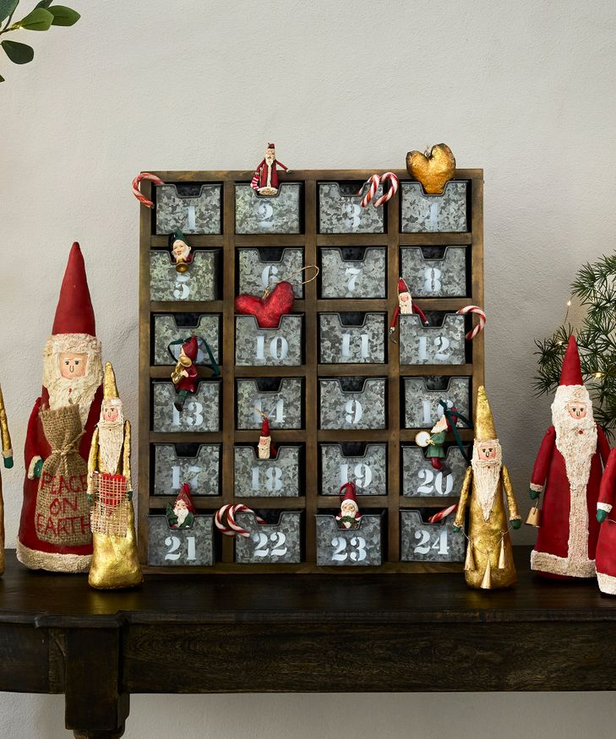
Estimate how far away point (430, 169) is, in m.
1.30
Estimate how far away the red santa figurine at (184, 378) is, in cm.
128.5
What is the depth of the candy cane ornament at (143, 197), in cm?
131.8
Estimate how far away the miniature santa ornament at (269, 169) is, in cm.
130.9
